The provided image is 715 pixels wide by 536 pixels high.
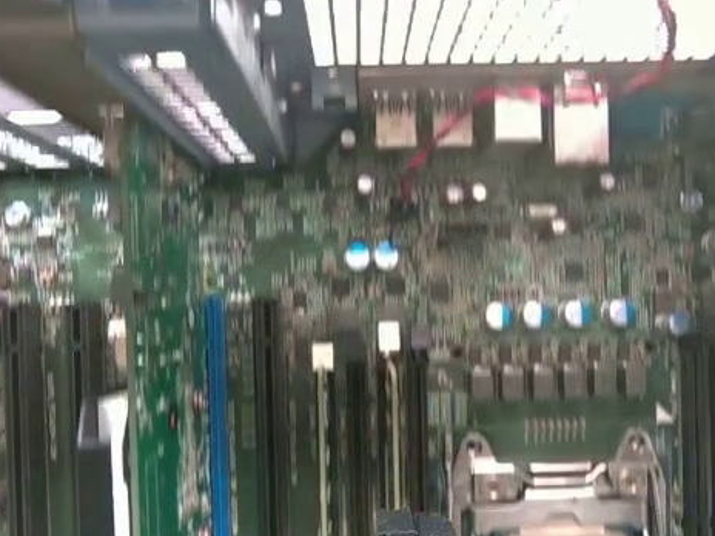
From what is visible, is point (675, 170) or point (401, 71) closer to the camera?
point (401, 71)

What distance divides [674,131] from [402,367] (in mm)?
124

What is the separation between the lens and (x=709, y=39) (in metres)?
0.162

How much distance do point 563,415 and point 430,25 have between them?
5.27 inches

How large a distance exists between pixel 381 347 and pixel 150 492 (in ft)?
0.261

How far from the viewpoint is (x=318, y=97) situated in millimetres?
186

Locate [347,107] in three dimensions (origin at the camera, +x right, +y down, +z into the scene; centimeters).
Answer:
(-0.3, -4.9, 18.9)

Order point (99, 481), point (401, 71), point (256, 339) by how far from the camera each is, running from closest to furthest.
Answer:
point (99, 481)
point (401, 71)
point (256, 339)

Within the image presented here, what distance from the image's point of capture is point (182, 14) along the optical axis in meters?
0.103

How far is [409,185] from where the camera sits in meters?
0.209

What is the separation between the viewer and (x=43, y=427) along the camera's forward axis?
0.206 metres

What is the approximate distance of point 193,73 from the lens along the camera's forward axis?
0.406 feet

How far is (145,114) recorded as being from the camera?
144 mm

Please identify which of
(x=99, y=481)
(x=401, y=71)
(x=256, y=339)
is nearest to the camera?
(x=99, y=481)

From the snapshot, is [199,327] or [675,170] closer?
[199,327]

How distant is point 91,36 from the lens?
4.13 inches

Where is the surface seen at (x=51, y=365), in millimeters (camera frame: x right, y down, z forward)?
(-104, 33, 208)

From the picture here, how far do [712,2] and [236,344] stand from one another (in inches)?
6.53

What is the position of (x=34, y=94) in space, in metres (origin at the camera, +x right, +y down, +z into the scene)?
(-0.067, -0.036, 0.130)

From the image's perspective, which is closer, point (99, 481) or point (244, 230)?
point (99, 481)

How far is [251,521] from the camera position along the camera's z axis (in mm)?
205

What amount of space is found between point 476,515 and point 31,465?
0.148 meters

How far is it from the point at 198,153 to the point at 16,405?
104 mm
